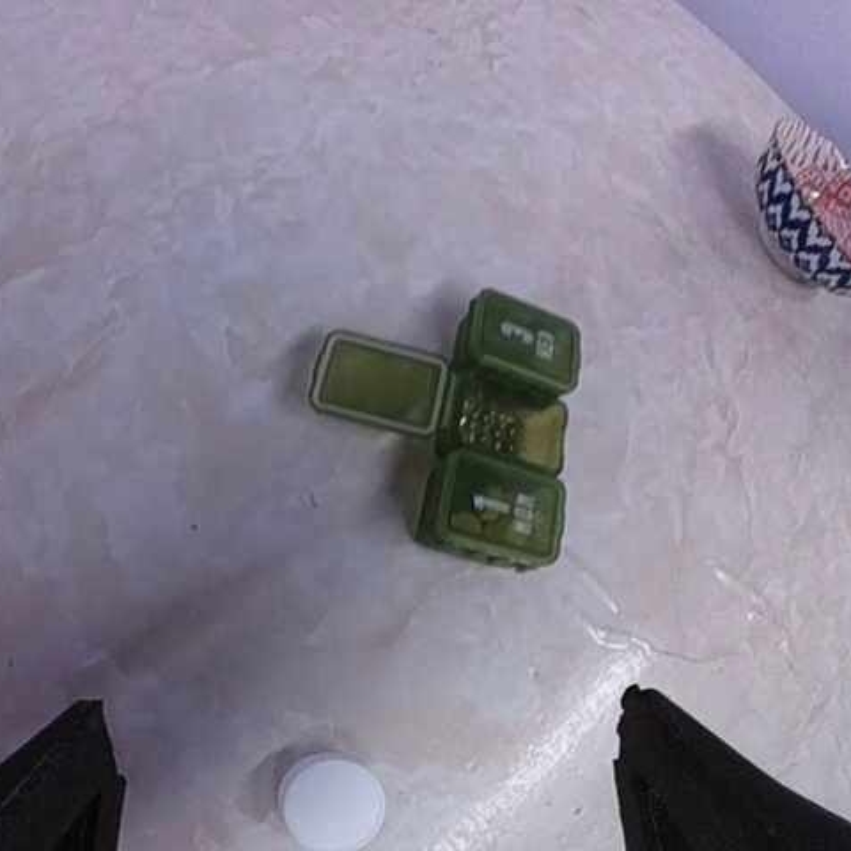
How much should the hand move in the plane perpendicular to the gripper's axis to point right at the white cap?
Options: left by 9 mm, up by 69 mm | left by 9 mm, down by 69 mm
left by 9 mm, down by 69 mm
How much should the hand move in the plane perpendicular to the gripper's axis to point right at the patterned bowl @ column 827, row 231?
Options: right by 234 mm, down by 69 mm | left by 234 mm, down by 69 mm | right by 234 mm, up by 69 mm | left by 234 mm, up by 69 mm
right by 234 mm, up by 69 mm
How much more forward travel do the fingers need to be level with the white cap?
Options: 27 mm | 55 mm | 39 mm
27 mm
